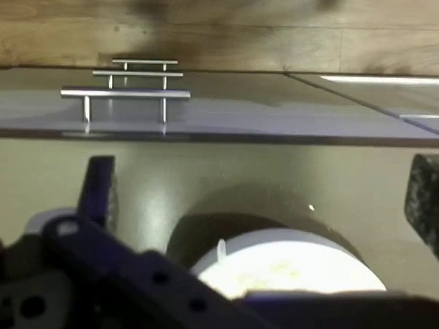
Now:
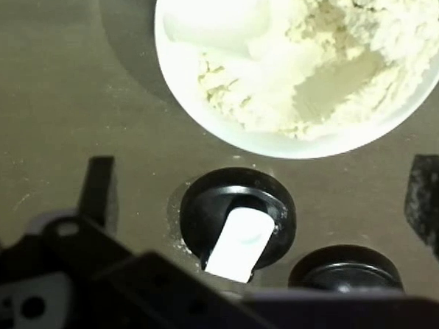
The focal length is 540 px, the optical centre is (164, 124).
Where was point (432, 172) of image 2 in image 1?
on the gripper
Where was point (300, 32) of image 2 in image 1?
out of view
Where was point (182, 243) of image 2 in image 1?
out of view
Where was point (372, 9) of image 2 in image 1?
hidden
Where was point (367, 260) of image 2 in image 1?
out of view
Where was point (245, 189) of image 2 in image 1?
out of view
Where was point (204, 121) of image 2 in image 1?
out of view
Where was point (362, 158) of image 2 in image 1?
out of view
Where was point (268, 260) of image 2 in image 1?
out of view
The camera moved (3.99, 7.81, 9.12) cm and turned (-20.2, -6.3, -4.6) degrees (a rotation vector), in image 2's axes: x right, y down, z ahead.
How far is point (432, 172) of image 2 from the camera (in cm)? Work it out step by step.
Match in image 1: it moves with the camera, so can't triangulate
Depth by eye ~ 14.8 cm
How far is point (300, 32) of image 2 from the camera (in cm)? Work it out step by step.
Match in image 1: out of view, so can't triangulate
Depth by eye ~ 32.1 cm
